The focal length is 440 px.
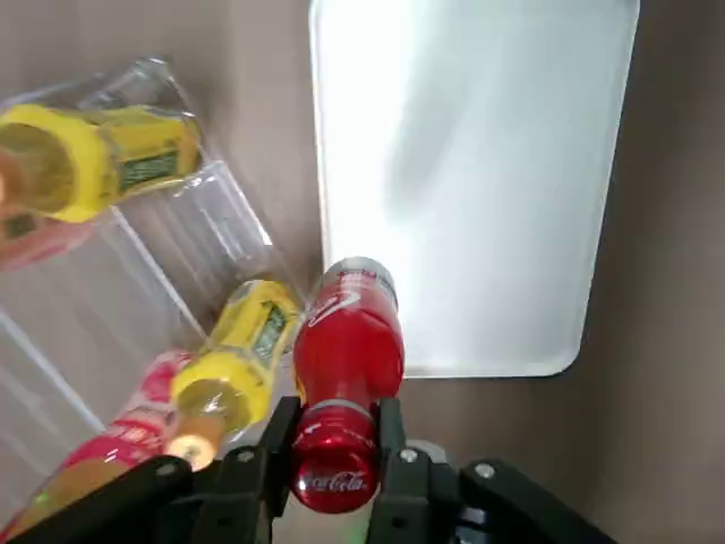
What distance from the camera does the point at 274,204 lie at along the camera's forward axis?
426 mm

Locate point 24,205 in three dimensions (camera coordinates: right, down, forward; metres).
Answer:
(-0.177, -0.038, 0.227)

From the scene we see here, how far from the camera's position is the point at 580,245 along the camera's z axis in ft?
1.412

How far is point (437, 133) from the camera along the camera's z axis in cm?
39.6

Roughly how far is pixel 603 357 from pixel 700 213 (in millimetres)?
171

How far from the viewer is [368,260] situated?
0.939 feet

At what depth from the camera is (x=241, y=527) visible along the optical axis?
0.078m

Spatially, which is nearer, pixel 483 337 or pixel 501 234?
pixel 501 234

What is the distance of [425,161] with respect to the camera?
405 millimetres

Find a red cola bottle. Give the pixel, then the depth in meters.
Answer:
(352, 329), 0.179 meters

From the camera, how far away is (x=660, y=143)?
39.4 centimetres

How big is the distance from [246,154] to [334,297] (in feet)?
0.847

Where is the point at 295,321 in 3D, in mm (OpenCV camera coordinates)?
(-69, 43, 437)

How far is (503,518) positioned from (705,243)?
460 mm

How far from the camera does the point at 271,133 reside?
40.2 cm

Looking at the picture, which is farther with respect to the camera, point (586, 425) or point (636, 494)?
point (636, 494)

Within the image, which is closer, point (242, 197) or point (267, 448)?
point (267, 448)

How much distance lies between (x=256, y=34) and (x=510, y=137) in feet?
0.783
